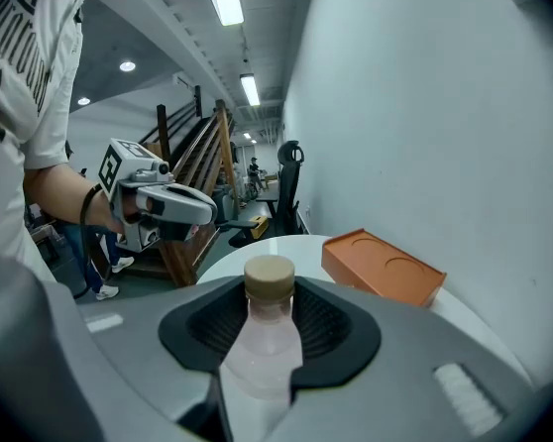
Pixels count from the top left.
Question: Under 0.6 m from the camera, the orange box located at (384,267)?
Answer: Yes

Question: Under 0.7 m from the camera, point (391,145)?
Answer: Yes

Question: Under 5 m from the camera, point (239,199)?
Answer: Yes

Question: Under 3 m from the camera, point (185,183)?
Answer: Yes

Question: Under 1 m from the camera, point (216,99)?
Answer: No

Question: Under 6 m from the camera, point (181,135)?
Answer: Yes

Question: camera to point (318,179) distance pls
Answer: 1.26 m

